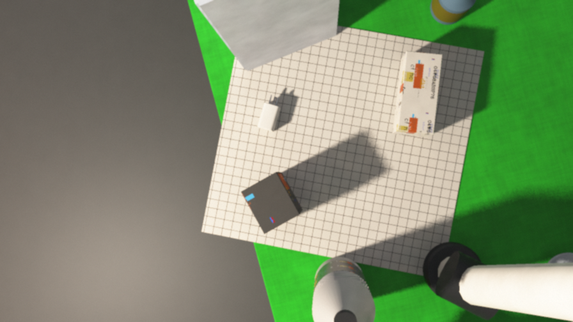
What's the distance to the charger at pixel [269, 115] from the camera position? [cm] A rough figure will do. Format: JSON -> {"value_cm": 108}
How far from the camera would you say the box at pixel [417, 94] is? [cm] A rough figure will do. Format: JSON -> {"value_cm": 102}
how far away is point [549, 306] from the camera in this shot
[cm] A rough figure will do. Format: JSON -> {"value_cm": 61}
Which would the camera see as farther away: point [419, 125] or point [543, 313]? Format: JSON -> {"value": "point [419, 125]"}
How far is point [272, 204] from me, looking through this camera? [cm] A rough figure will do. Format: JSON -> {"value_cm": 97}
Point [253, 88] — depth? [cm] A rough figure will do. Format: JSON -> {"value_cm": 111}
